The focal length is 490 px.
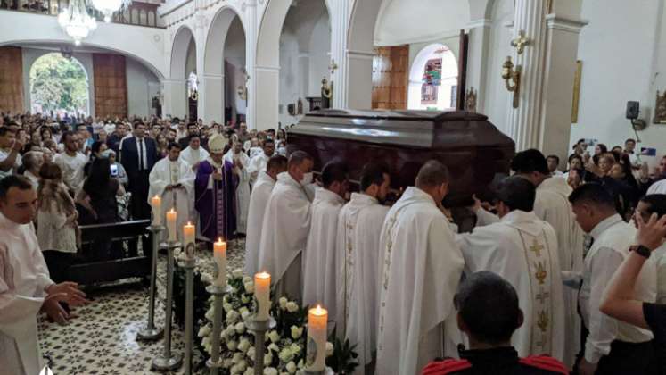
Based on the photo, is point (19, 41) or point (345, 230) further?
point (19, 41)

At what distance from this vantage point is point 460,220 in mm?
3188

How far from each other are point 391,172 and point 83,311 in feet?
11.2

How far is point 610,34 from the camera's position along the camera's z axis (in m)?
9.77

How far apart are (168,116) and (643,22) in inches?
674

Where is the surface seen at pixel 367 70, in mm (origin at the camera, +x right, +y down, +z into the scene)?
(680, -2293, 9602)

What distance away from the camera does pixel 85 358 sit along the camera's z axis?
12.6ft

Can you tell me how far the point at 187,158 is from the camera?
7359 mm

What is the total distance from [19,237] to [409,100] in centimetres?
1624

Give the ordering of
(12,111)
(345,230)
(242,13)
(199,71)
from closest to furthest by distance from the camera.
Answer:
(345,230), (242,13), (199,71), (12,111)

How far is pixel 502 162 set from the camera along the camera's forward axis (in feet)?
11.0

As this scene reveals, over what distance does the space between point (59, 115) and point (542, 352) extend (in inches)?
1046

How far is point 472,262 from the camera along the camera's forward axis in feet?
8.60

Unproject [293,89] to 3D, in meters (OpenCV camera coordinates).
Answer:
(-1.49, -3.70, 18.62)

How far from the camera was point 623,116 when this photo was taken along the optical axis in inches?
378

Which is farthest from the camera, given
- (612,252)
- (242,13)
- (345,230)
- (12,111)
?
(12,111)

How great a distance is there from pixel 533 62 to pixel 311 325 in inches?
205

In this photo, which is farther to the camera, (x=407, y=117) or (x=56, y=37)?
(x=56, y=37)

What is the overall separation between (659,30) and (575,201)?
8.33 meters

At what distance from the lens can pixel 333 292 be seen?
3617mm

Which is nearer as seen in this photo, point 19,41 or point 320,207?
point 320,207

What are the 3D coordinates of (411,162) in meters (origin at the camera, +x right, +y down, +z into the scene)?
(0.51, -0.17, 3.20)

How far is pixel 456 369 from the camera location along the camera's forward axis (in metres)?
1.35
